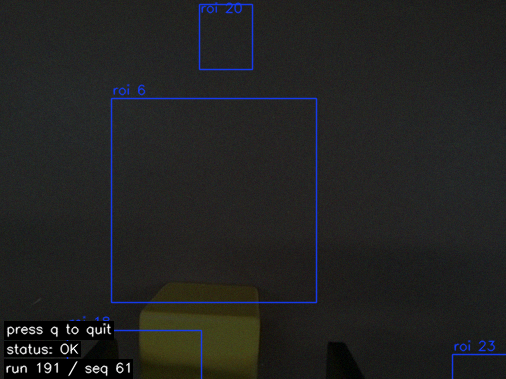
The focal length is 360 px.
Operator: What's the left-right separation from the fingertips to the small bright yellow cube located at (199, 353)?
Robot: 1.0 cm to the left
